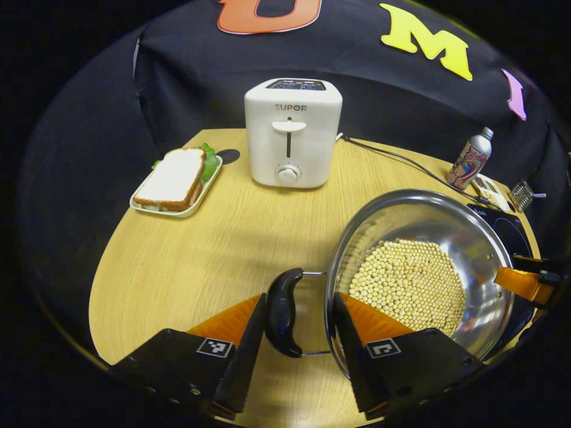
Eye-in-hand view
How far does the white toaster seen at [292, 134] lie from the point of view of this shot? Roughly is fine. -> Along the camera's viewing axis, the white toaster seen at [292, 134] is 8 in out.
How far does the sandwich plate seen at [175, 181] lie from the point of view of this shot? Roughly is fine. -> Along the camera's viewing axis, the sandwich plate seen at [175, 181] is 9 in out.
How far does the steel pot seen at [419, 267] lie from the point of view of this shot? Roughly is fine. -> Along the camera's viewing axis, the steel pot seen at [419, 267] is 7 in out.
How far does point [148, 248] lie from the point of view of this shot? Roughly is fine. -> Along the camera's viewing axis, point [148, 248] is 8 in out.
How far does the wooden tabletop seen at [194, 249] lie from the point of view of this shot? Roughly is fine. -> Along the camera's viewing axis, the wooden tabletop seen at [194, 249] is 8 in out.
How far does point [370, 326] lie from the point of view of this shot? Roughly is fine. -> Along the camera's viewing axis, point [370, 326] is 3 in out.
